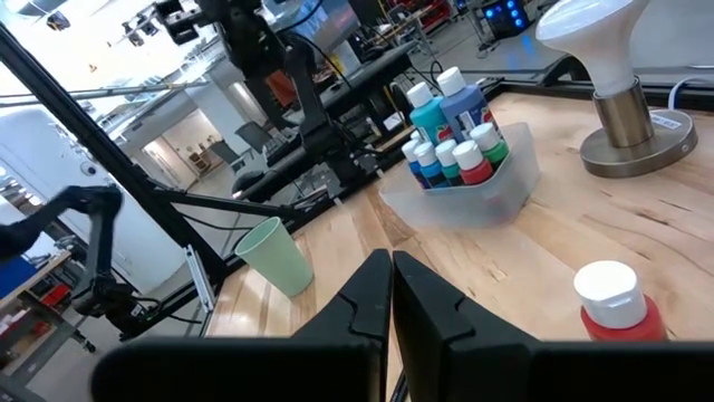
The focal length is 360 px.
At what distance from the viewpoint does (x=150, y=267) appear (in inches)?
150.89

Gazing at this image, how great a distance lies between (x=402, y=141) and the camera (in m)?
0.820

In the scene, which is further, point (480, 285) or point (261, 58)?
point (261, 58)

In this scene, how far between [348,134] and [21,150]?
3.938 meters

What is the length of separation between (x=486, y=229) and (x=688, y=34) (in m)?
2.914

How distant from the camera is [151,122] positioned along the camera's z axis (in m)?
4.384

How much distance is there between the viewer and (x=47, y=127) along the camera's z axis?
3.342m

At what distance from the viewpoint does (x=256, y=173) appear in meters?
1.139

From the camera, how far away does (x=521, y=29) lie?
4295 millimetres

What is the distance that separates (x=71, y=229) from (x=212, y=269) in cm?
369.4

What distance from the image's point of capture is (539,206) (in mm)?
406

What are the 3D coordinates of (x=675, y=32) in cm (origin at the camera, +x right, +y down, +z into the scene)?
(211.5, -112.9, 239.1)

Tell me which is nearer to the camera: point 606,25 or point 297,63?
point 606,25

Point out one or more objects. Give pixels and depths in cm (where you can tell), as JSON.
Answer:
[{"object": "red bottle", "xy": [614, 307], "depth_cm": 16.8}, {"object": "clear tray", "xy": [490, 191]}, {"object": "grey metal stand", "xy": [625, 118], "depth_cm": 35.6}]

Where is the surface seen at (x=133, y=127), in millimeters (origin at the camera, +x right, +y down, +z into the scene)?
(-2697, -898, 4311)

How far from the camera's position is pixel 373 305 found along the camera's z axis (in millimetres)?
70

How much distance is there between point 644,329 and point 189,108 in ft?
16.605

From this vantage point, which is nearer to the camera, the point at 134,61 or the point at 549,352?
the point at 549,352
